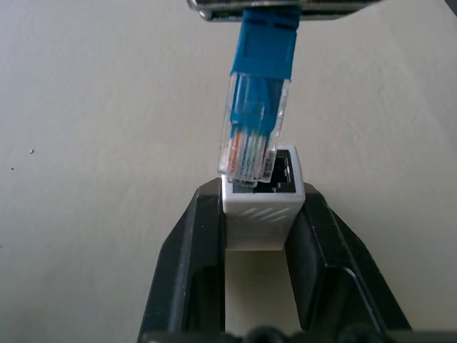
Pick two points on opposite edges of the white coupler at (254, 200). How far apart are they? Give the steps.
Actual size ≈ 2.1 cm
Opposite edges: (222, 203), (305, 196)
Apparent size = √((305 − 222)² + (203 − 196)²) = 83 px
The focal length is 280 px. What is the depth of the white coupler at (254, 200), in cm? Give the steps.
Depth = focal length × actual size / apparent size = 280 × 2.1 / 83 = 7.1 cm
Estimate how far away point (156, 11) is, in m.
0.171
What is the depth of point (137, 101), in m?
0.132
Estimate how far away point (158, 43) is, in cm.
15.5
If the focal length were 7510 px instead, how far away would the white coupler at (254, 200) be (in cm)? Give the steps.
Depth = focal length × actual size / apparent size = 7510 × 2.1 / 83 = 190.0 cm
